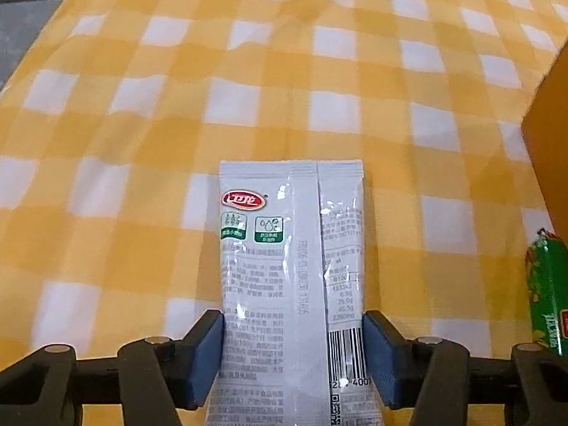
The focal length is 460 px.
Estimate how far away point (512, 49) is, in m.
0.292
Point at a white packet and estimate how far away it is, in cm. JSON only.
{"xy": [270, 394], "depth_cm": 13.9}
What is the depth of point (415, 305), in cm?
18.1
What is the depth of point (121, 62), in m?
0.241
